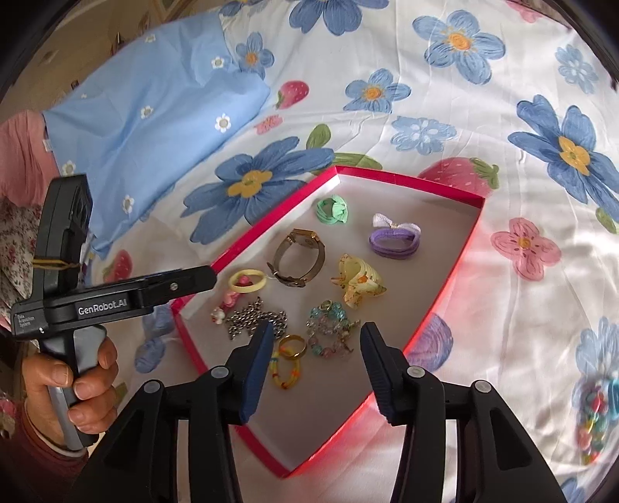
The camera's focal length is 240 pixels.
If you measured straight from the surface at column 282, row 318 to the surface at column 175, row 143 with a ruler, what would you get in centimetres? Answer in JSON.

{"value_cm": 54.2}

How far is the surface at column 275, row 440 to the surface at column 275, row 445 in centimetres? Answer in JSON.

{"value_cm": 0.5}

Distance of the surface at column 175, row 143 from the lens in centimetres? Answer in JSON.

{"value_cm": 46.6}

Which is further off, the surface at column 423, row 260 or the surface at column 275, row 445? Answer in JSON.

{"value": "surface at column 423, row 260"}

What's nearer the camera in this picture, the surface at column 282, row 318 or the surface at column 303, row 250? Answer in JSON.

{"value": "surface at column 282, row 318"}

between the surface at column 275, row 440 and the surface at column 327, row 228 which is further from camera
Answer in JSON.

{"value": "surface at column 327, row 228"}

